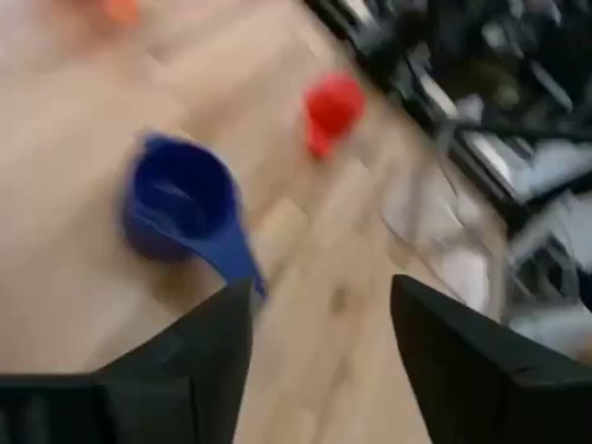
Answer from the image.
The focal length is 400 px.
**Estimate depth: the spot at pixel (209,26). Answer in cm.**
46.7

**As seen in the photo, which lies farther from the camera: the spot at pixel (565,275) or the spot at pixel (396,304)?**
spot at pixel (565,275)

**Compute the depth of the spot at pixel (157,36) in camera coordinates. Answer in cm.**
41.0

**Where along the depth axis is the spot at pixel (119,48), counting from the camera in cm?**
37.3

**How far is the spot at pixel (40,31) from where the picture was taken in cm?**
33.2

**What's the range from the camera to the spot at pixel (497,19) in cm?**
42.4

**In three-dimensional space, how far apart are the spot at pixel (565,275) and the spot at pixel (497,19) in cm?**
56.5

